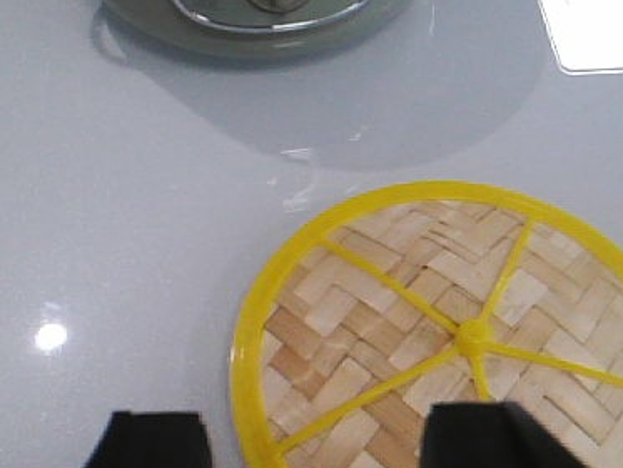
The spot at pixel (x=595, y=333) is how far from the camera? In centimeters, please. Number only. 38.9
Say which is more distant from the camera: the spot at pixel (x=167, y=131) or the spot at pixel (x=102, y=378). spot at pixel (x=167, y=131)
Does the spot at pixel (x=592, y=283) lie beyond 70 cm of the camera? No
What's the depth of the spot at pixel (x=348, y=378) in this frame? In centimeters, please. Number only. 37.2
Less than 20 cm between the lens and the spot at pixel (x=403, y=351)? No
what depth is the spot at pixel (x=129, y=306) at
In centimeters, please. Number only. 42.8
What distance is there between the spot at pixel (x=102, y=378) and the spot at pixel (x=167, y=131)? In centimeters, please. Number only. 16.4
